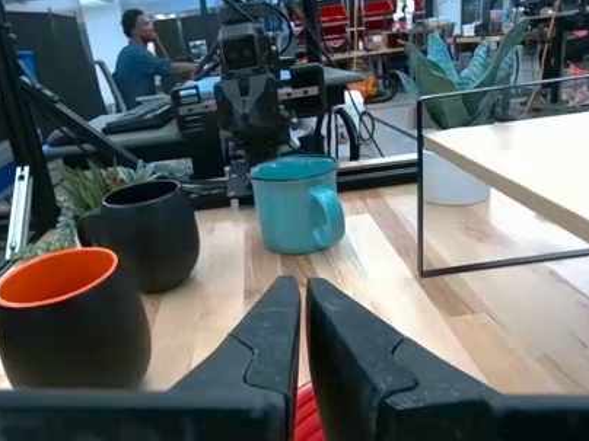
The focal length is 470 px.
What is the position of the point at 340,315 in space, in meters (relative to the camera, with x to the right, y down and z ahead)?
(0.008, 0.016, 0.083)

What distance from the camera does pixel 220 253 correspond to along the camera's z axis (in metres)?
0.590

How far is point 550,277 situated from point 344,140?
1.116 m

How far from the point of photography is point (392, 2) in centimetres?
425.7

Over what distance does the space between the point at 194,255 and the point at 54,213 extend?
14.56 inches

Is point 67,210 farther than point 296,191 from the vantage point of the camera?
Yes

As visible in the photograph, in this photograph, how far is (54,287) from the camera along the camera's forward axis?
0.352m

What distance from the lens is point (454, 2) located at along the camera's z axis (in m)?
4.244

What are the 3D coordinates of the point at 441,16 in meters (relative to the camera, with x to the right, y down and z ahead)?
(1.290, -1.812, 4.281)

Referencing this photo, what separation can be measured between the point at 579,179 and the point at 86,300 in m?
0.315

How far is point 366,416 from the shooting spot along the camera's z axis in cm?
6.3

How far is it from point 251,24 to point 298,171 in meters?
0.186

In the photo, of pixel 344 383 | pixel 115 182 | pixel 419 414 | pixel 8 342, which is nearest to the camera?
pixel 419 414

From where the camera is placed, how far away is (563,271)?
479 mm

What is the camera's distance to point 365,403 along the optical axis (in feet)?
0.207

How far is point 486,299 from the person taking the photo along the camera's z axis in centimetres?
44.4

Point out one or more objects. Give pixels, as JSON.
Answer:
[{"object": "red mug", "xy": [299, 425]}]

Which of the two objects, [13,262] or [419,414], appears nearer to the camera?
[419,414]
